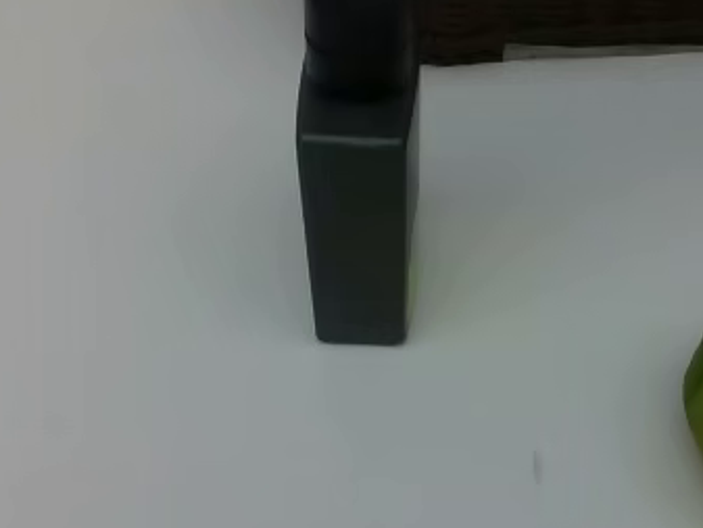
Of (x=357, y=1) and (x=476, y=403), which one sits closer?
(x=357, y=1)

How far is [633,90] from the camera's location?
0.54 m

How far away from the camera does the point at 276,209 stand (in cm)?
50.3

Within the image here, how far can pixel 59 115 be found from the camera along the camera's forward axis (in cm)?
54.3

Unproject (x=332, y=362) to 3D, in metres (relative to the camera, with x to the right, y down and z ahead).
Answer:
(-0.007, 0.035, 0.453)

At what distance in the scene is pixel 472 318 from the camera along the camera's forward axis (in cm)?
46.3

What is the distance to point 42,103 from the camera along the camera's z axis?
1.801ft

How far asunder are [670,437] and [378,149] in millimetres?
149

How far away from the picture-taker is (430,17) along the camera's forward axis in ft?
1.72

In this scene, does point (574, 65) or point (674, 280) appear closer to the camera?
point (674, 280)

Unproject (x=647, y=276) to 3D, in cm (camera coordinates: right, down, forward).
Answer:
(11.1, 0.5, 47.2)

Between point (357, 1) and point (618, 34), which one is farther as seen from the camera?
point (618, 34)

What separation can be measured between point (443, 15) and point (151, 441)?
0.21 m

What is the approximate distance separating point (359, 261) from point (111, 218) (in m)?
0.13

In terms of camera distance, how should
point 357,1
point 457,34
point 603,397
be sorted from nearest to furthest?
point 357,1, point 603,397, point 457,34

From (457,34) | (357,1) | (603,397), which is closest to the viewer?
(357,1)

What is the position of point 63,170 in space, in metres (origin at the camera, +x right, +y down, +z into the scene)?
(-0.116, -0.038, 0.523)

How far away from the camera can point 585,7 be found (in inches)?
20.53

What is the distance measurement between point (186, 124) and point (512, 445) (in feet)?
0.67

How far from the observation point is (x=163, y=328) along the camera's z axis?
46.7 cm

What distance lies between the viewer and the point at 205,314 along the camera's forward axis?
0.47m

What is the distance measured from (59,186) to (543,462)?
0.23 meters

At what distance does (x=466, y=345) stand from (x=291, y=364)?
6.3 cm
